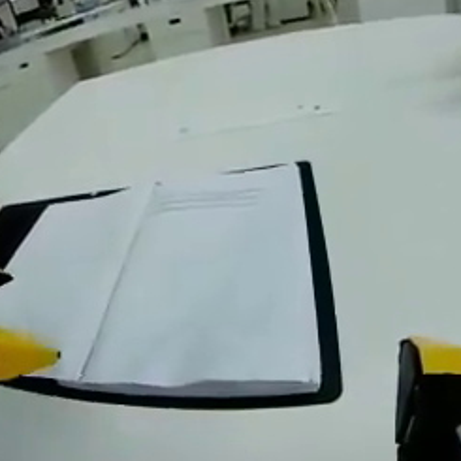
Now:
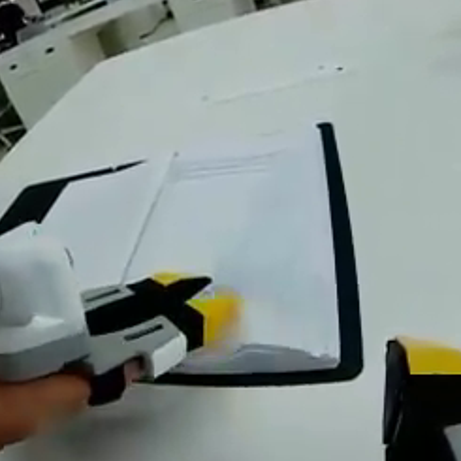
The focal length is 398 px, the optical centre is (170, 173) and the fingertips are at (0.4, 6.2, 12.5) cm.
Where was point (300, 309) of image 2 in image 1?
[282, 338]
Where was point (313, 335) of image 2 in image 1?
[296, 362]
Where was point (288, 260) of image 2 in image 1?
[270, 293]
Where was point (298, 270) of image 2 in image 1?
[279, 301]
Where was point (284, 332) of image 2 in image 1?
[268, 360]
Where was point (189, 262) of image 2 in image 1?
[173, 292]
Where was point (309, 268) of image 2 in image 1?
[290, 299]
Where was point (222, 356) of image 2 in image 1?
[210, 382]
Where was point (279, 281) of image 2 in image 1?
[262, 312]
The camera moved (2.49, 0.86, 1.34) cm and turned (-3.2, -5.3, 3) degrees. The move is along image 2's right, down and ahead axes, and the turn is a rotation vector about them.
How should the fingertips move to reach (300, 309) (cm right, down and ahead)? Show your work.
In image 1: (282, 338)
Lens distortion: too large to triangulate
Estimated depth ≈ 25.4 cm
Right of the camera ≈ 9.0 cm
Down from the camera ≈ 9.4 cm
From the fingertips = (right, down, depth) - fingertips = (9.0, 9.4, 25.4) - (0.4, 6.2, 12.5) = (8.6, 3.2, 12.9) cm
Between the fingers? no
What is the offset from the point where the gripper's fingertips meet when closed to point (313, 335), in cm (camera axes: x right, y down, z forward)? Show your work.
In image 1: (296, 362)
Lens distortion: too large to triangulate
Estimated depth ≈ 23.2 cm
Right of the camera ≈ 9.3 cm
Down from the camera ≈ 10.6 cm
From the fingertips = (right, down, depth) - fingertips = (9.3, 10.6, 23.2) - (0.4, 6.2, 12.5) = (8.9, 4.4, 10.7) cm
Between the fingers? no
